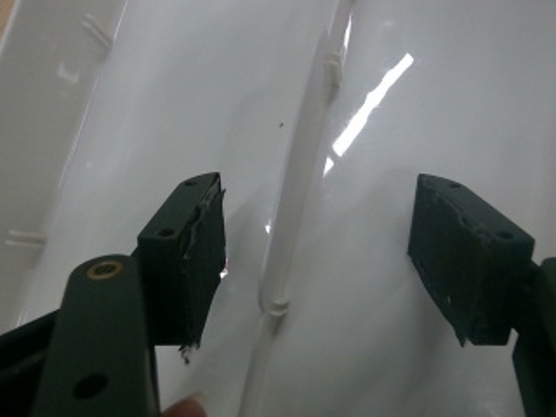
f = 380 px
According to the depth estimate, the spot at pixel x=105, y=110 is 0.136 metres from the camera.
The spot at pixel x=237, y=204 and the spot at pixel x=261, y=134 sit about 0.024 metres from each other.
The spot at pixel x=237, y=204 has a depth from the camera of 0.123 metres.
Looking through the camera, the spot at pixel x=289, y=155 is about 0.122 metres away.
